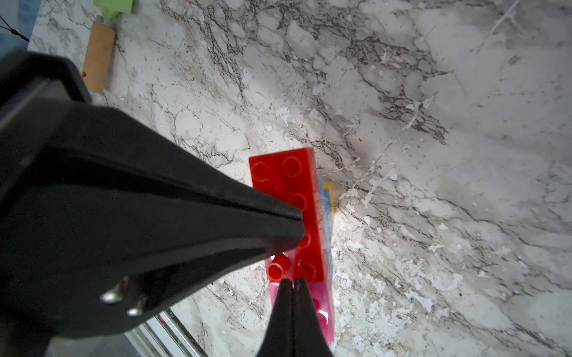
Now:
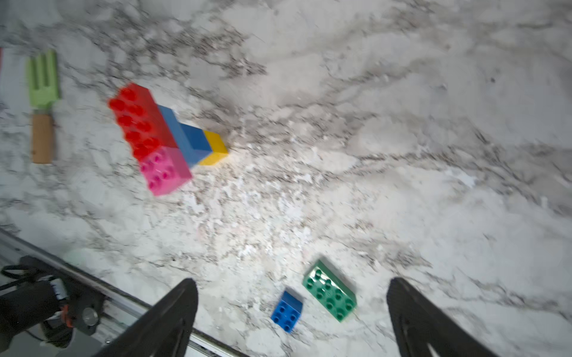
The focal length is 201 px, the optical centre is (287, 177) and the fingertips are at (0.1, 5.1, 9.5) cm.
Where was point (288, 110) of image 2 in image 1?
[448, 210]
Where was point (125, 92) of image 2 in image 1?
[289, 160]
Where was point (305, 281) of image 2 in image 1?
out of view
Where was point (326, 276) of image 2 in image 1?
out of view
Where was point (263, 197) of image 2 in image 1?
[353, 288]
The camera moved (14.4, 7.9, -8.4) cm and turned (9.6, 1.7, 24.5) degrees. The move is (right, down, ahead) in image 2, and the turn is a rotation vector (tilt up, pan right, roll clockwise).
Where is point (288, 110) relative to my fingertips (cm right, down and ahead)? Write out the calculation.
Match in image 1: (448, 210)
Lens distortion: small
Without the rotation = (448, 210) rotated by (-9.6, -1.7, -24.5) degrees = (447, 174)
Parallax in x = 447 - 288 = 159 px
Pixels from centre = 447 - 287 = 160 px
Depth = (focal length · move right - pixels from centre · move ahead) / parallax = (201 · 14.4 - 160 · (-8.4)) / 159 = (2894.4 - (-1344)) / 159 = 4238.4 / 159 = 26.7 cm
Right of the camera ≈ 0.2 cm
Down from the camera ≈ -8.2 cm
Offset = (right, down, depth) - fingertips = (0.2, -8.2, 26.7) - (0.1, 5.1, 9.5) = (0.1, -13.3, 17.2) cm
Between the fingers? no
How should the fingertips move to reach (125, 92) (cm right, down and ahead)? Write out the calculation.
Match in image 1: (289, 160)
Lens distortion: small
Without the rotation = (289, 160) rotated by (-9.6, -1.7, -24.5) degrees = (283, 195)
Parallax in x = 283 - 125 = 158 px
Pixels from centre = 283 - 287 = -4 px
Depth = (focal length · move right - pixels from centre · move ahead) / parallax = (201 · 14.4 - (-4) · (-8.4)) / 158 = (2894.4 - 33.6) / 158 = 2860.8 / 158 = 18.1 cm
Right of the camera ≈ -14.6 cm
Down from the camera ≈ -7.2 cm
Offset = (right, down, depth) - fingertips = (-14.6, -7.2, 18.1) - (0.1, 5.1, 9.5) = (-14.7, -12.3, 8.6) cm
Between the fingers? no
